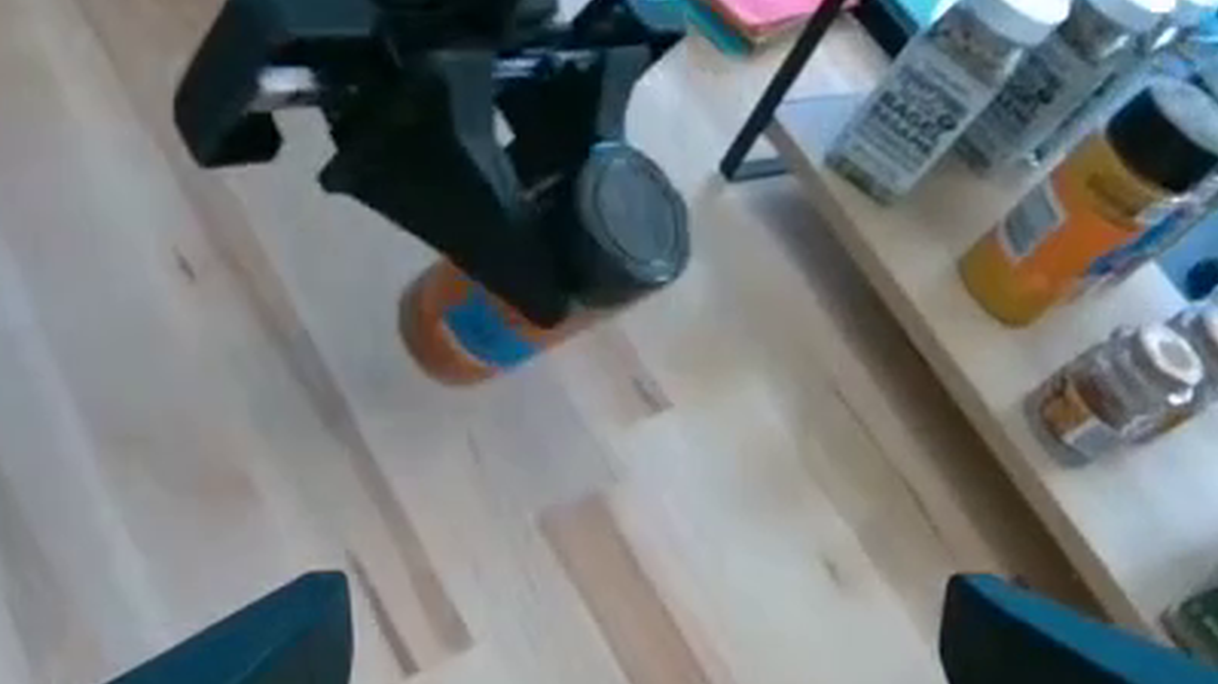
### Verify: width of the black cap at (1173, 132) > 87 millimetres?
Nope

### Say how far the black cap at (1173, 132) is from the spice jar at (950, 71). No need to be exact.
89 millimetres

### the depth at the black cap at (1173, 132)? No need to be exact.
381 millimetres

